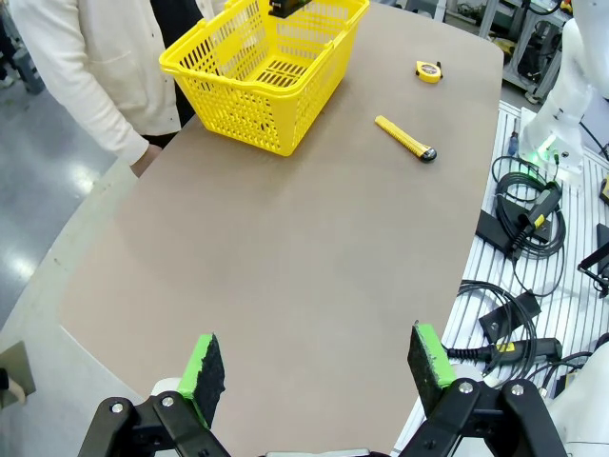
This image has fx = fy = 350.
Question: Given 200 millimeters, is the basket at (238,86) nearer the camera than that?
[A] Yes [B] No
Answer: [B]

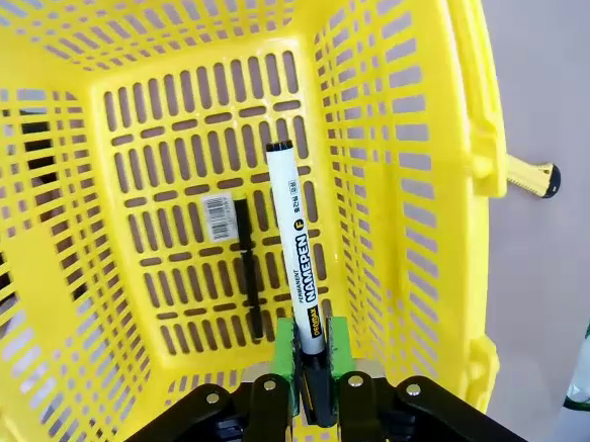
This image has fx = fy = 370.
Question: Given 200 millimeters, is the single marker at (295,245) nearer the camera than that?
[A] Yes [B] No
Answer: [A]

